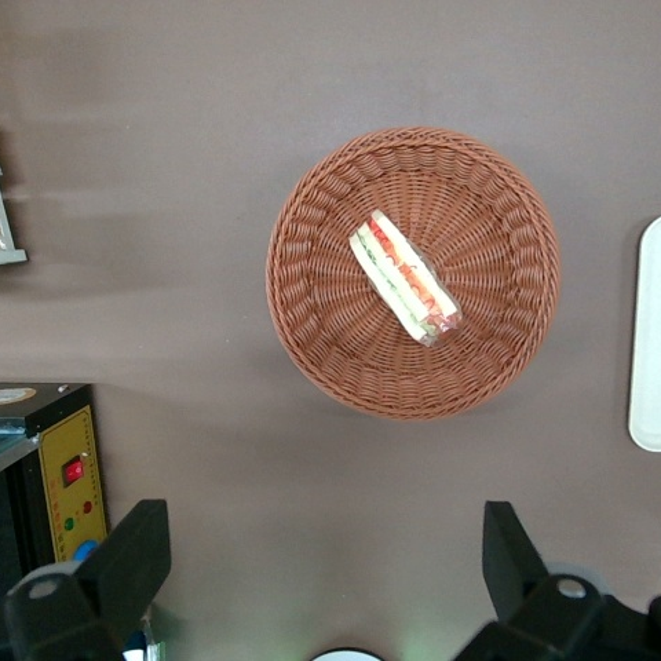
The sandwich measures 51 mm across.
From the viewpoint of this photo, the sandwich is 492 mm away.
